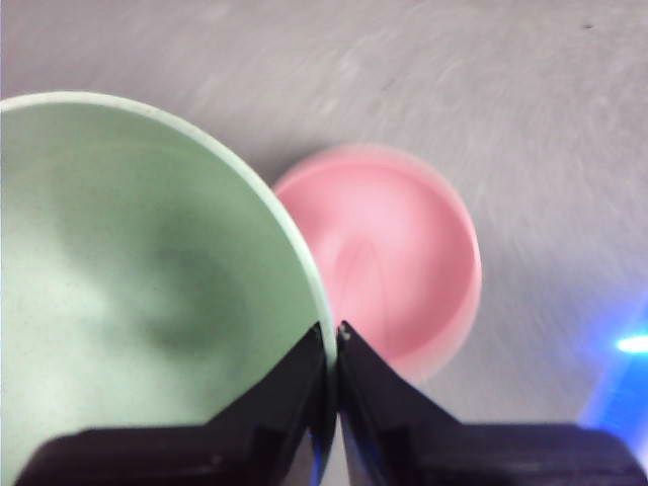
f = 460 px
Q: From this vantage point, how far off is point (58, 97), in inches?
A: About 4.5 inches
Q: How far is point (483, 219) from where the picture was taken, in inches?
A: About 14.5 inches
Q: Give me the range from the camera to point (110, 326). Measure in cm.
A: About 17.3 centimeters
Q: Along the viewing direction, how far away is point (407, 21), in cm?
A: About 40.4 centimeters
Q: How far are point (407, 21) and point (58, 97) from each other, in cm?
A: About 35.6 centimeters
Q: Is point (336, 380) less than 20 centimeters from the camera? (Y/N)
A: Y
